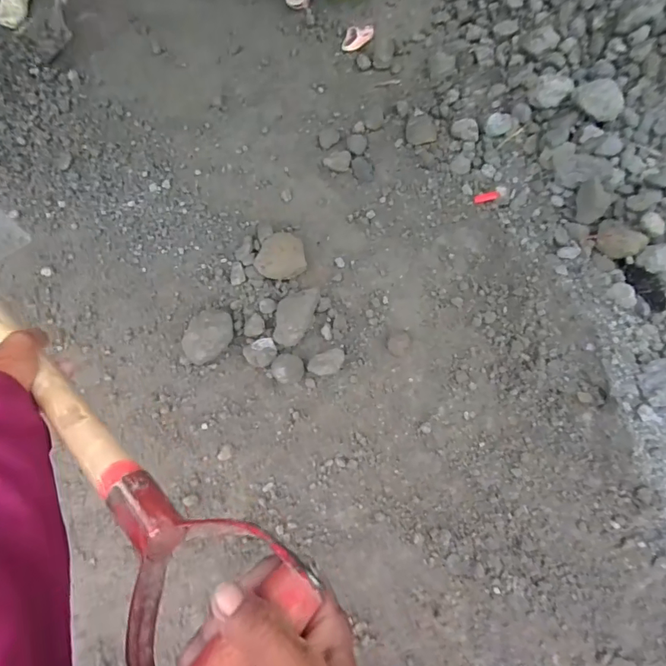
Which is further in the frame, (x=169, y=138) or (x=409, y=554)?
(x=169, y=138)

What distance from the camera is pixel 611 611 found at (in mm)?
1136

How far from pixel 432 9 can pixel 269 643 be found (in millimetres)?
2335

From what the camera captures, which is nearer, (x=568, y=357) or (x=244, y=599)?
(x=244, y=599)

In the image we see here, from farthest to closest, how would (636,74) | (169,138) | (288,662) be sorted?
(169,138), (636,74), (288,662)

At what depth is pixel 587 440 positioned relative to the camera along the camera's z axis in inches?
48.61

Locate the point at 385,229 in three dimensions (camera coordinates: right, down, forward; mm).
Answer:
(176, -346, 1543)

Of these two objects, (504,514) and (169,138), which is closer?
(504,514)

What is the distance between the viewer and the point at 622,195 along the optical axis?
4.407ft

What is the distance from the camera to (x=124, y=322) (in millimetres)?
1422

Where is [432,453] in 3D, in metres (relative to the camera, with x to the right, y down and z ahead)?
(0.276, 0.336, 1.283)

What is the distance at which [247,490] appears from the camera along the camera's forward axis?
48.13 inches

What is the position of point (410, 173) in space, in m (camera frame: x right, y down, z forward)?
(0.265, -0.546, 1.582)

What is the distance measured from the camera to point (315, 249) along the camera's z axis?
154.2 cm

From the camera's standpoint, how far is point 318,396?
4.375 ft

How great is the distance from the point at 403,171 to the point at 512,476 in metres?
1.030

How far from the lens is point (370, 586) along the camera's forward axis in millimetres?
1168

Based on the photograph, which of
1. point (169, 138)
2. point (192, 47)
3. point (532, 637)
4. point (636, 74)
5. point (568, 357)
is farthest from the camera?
point (192, 47)

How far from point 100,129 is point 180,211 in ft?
1.703

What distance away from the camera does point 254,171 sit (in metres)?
1.619

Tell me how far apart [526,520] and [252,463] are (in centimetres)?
73.9

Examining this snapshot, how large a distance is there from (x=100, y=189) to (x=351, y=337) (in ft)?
3.321

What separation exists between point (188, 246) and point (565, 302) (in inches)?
46.09
